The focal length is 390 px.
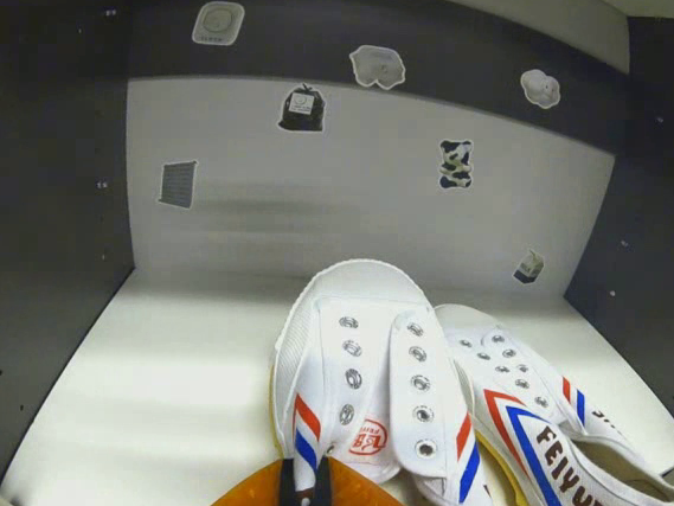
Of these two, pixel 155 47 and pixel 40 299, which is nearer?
pixel 40 299

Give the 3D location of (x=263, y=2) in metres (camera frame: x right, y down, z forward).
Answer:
(-0.054, -0.241, 0.249)

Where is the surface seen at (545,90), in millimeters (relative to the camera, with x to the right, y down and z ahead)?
(214, -190, 310)

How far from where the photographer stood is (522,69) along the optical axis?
29.8cm

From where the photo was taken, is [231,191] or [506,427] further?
[231,191]

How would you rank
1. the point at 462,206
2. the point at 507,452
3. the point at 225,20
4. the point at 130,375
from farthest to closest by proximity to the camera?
the point at 462,206, the point at 225,20, the point at 130,375, the point at 507,452

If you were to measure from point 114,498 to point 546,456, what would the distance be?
21.6cm

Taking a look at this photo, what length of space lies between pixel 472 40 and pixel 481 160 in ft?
0.439

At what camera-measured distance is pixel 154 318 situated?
10.78 inches

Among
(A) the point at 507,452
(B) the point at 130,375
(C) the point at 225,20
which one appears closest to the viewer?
(A) the point at 507,452

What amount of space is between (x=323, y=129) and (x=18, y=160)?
0.237m

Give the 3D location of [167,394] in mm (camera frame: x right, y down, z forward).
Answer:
(-103, 97, 201)

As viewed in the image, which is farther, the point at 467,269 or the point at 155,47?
the point at 467,269

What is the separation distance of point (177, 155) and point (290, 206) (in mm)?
116

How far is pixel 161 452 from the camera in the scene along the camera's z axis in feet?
0.519

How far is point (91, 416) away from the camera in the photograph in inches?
6.58

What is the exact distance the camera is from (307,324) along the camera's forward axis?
0.185 metres

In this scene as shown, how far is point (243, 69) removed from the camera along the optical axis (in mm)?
277

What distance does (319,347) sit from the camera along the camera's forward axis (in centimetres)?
17.4

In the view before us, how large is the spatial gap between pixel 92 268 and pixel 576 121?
487 millimetres

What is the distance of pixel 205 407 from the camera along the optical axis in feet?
0.647

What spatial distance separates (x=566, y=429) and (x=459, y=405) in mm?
87

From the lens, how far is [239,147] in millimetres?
308
